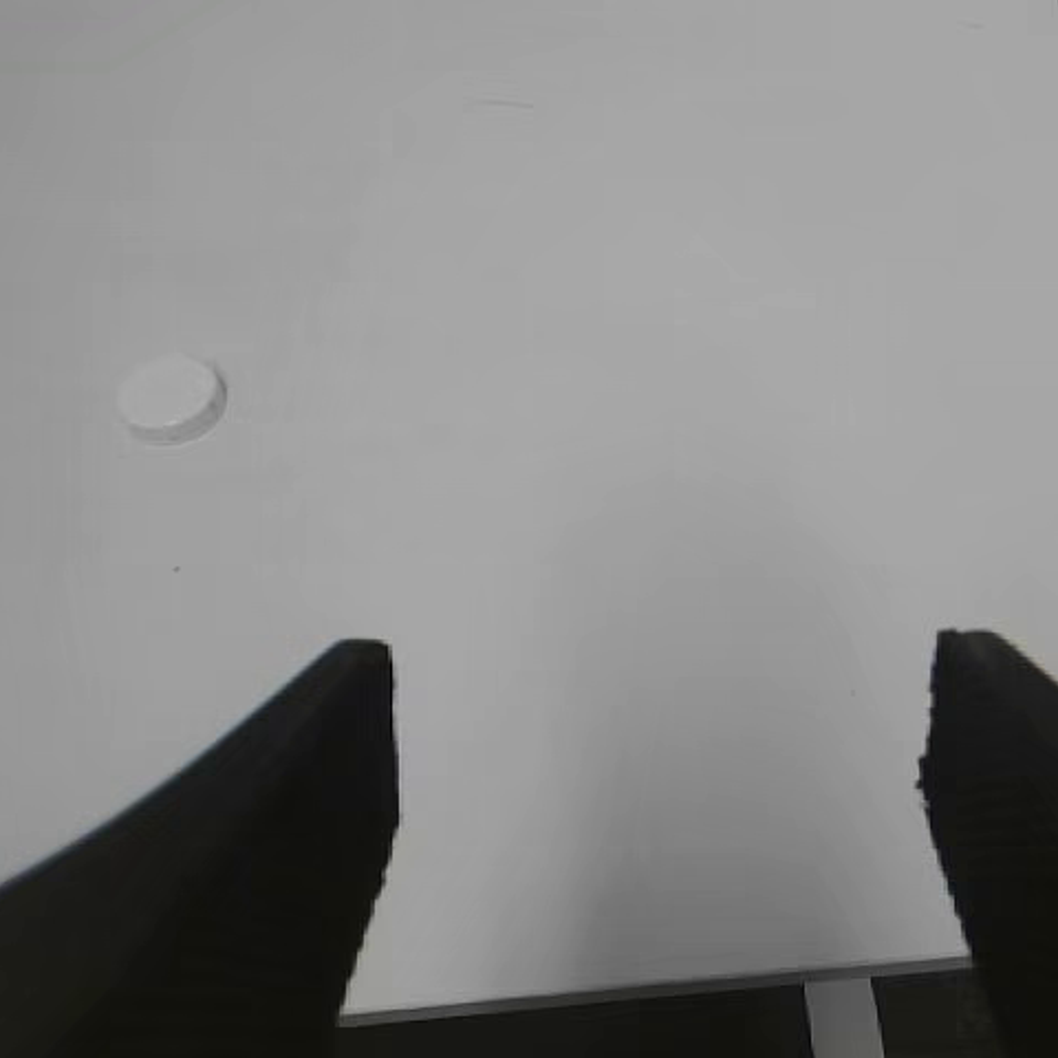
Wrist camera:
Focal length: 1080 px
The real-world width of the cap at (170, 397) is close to 4.3 cm.
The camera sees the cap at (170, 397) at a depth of 44.9 cm.
